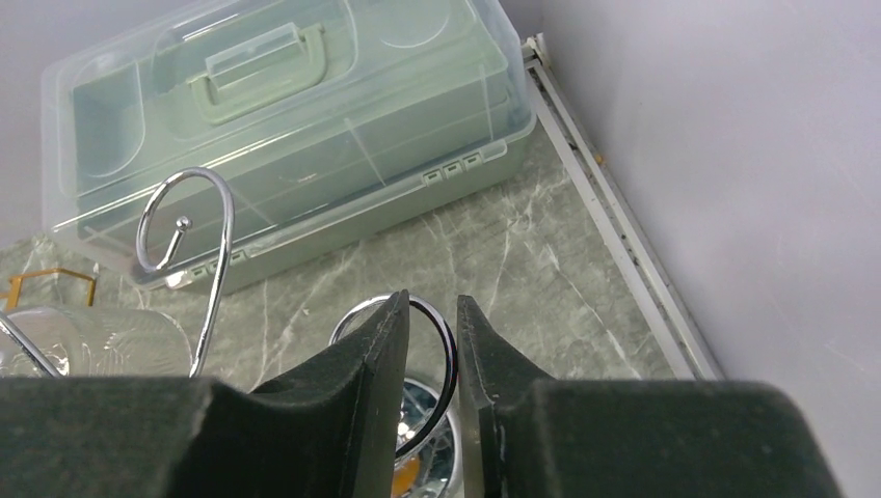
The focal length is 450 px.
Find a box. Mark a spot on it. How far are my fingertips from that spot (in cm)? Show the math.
Where the fingertips would meet: pixel (431, 303), depth ≈ 14.9 cm
Box: pixel (347, 103), depth ≈ 34.8 cm
Ahead = object depth - fingertip depth = 34.8 - 14.9 = 19.9 cm
Right of the fingertips ≈ -7.3 cm
Down from the fingertips ≈ -13.0 cm
Straight-line distance = √(ahead² + right² + down²) = √(19.9² + (-7.3)² + (-13.0)²) = 24.9 cm
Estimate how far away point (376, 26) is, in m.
0.36
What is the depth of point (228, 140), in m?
0.35
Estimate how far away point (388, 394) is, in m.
0.10
